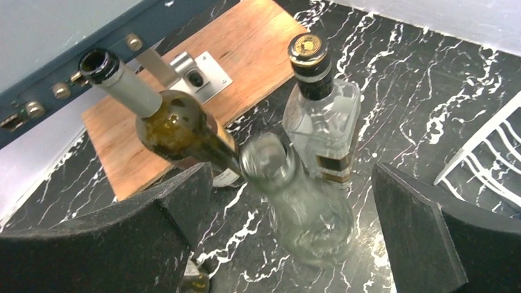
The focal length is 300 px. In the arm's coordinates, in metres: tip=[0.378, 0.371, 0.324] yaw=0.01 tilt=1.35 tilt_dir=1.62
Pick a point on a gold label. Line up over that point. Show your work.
Gold label: pixel (308, 44)
Going straight down, the gripper lands at: (334, 241)
Gap right in the picture ≈ 0.009 m (measured parallel to the ground, though from here the point appears left of the landing spot)
Gap up in the picture ≈ 0.098 m
Picture right, in the arm's axes = (cos(yaw), sin(yaw)) = (cos(0.01), sin(0.01)) = (1.000, 0.010)
Picture up, in the arm's axes = (-sin(yaw), cos(yaw)) = (-0.010, 1.000)
Move = gap right × picture right + gap up × picture up = 0.009 × (1.000, 0.010) + 0.098 × (-0.010, 1.000) = (0.008, 0.098) m
Target = tip + move = (0.378, 0.371) + (0.008, 0.098) = (0.386, 0.469) m
Length of the move = √(0.008² + 0.098²) = 0.098 m
Lined up to begin with (within 0.02 m)? 0.098 ≥ 0.02, so no
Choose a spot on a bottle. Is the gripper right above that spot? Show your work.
Bottle: pixel (180, 132)
Going straight down, the gripper lands at: (334, 241)
Gap right in the picture ≈ -0.135 m
Gap up in the picture ≈ 0.087 m
Picture right, in the arm's axes = (cos(yaw), sin(yaw)) = (cos(0.01), sin(0.01)) = (1.000, 0.010)
Picture up, in the arm's axes = (-sin(yaw), cos(yaw)) = (-0.010, 1.000)
Move = gap right × picture right + gap up × picture up = -0.135 × (1.000, 0.010) + 0.087 × (-0.010, 1.000) = (-0.136, 0.086) m
Target = tip + move = (0.378, 0.371) + (-0.136, 0.086) = (0.242, 0.457) m
Length of the move = √((-0.136)² + 0.086²) = 0.161 m
Lined up (within 0.02 m)? 0.161 ≥ 0.02, so no
